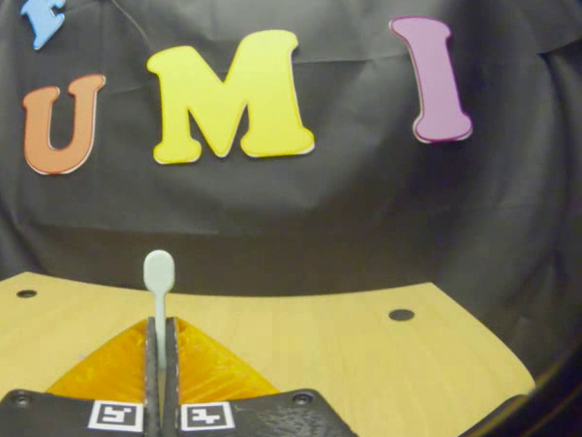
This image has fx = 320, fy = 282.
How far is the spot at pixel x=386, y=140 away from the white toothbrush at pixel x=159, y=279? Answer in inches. 21.9 in
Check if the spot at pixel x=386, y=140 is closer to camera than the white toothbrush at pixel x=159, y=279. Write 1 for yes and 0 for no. 0
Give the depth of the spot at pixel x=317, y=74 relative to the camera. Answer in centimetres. 58.4 cm
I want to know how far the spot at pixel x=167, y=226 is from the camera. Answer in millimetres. 651 mm
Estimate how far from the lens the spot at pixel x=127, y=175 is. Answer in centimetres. 64.4 cm
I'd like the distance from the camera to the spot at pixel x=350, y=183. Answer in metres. 0.608 m
